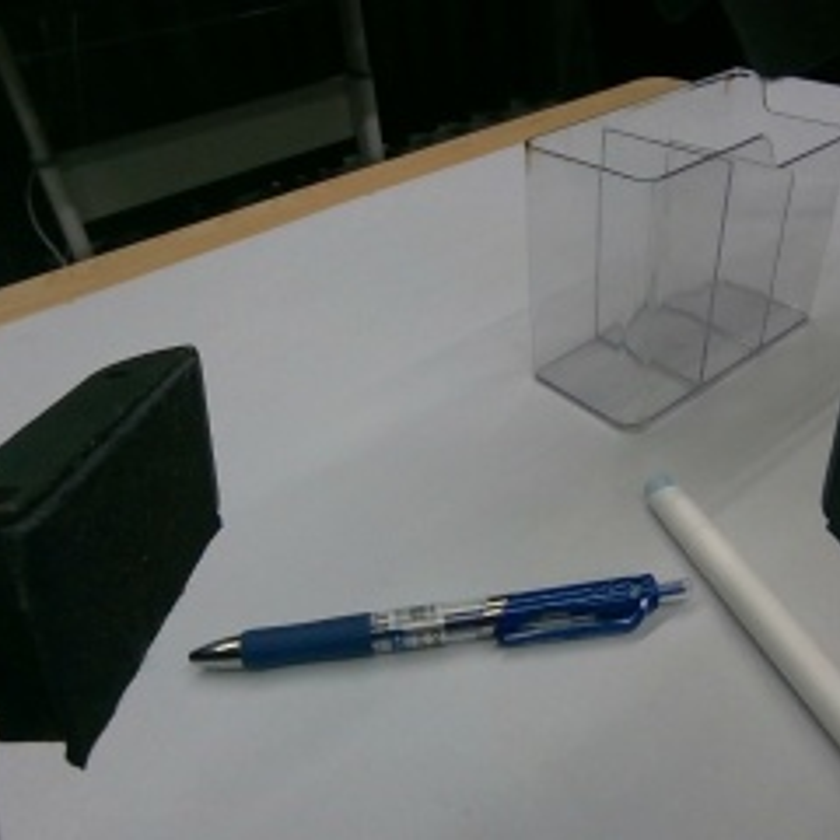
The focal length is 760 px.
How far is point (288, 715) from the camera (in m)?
0.21
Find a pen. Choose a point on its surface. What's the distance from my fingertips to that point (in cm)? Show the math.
Where the fingertips would meet: pixel (537, 433), depth ≈ 11.2 cm
Pen: pixel (446, 624), depth ≈ 22.7 cm
Ahead = object depth - fingertip depth = 22.7 - 11.2 = 11.5 cm
Right of the fingertips ≈ -1.7 cm
Down from the fingertips ≈ 5.9 cm
Total distance = √(ahead² + right² + down²) = √(11.5² + (-1.7)² + 5.9²) = 13.0 cm
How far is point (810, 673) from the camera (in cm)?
20.0
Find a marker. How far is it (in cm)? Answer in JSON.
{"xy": [796, 659], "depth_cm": 20.4}
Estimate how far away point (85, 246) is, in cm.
168.5
